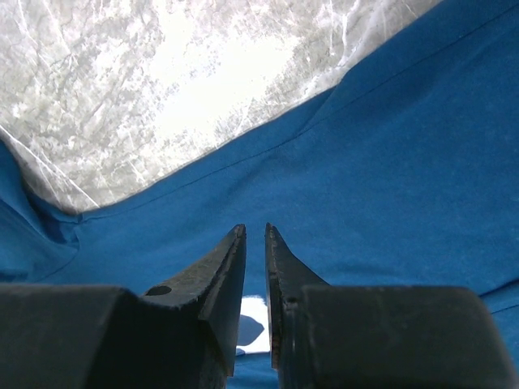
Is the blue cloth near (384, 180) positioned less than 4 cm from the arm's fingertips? No.
